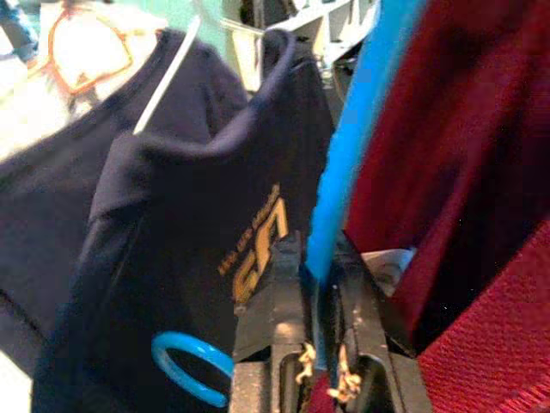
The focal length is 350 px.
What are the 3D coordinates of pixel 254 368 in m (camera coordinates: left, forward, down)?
(0.004, 0.060, 0.029)

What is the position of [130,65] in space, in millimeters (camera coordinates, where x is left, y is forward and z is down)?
(134, 317, -125)

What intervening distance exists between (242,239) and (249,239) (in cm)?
1.1

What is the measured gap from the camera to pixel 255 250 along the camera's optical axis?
313mm

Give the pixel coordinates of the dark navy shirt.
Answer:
[171, 224]

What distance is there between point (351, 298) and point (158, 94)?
308mm

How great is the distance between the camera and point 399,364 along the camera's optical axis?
0.06 m

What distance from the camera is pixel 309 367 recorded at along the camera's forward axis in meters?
0.06

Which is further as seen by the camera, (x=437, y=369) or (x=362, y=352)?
(x=437, y=369)

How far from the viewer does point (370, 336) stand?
6.3 cm

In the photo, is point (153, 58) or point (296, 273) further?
point (153, 58)

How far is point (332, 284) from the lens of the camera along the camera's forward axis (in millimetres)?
77

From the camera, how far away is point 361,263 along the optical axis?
0.08 metres

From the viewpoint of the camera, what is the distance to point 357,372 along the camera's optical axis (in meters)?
0.06

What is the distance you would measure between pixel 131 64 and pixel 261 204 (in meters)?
0.18

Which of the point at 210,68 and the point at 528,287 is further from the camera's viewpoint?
the point at 210,68

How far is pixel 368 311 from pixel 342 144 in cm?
3.3

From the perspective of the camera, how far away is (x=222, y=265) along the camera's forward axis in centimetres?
27.0
